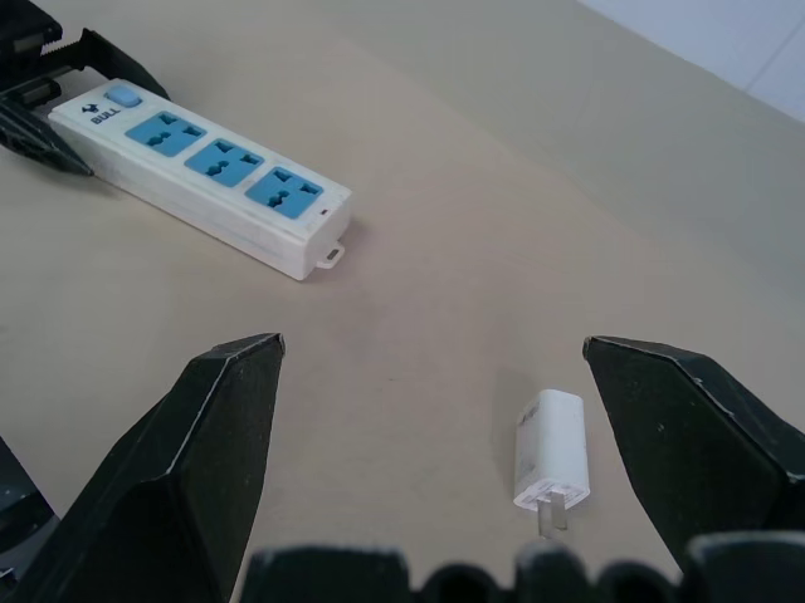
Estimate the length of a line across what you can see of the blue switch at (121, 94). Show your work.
Real size: about 2.0 cm
Edges: (109, 89), (139, 103)
Apparent size = sqrt((139 - 109)^2 + (103 - 89)^2) = 33 px
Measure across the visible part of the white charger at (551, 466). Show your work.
Real size: about 5.5 cm
Edges: (550, 513), (555, 391)
Apparent size = sqrt((555 - 550)^2 + (513 - 391)^2) = 122 px
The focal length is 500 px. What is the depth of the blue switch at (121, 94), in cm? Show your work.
Depth = focal length * real size / apparent size = 500 * 2.0 / 33 = 30.3 cm
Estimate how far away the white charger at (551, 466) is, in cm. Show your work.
Depth = focal length * real size / apparent size = 500 * 5.5 / 122 = 22.5 cm
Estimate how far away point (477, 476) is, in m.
0.244
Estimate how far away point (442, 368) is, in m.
0.277
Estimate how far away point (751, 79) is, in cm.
57.3
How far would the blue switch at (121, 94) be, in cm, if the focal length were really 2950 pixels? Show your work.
Depth = focal length * real size / apparent size = 2950 * 2.0 / 33 = 178.8 cm
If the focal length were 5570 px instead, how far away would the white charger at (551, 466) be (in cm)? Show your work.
Depth = focal length * real size / apparent size = 5570 * 5.5 / 122 = 251.1 cm
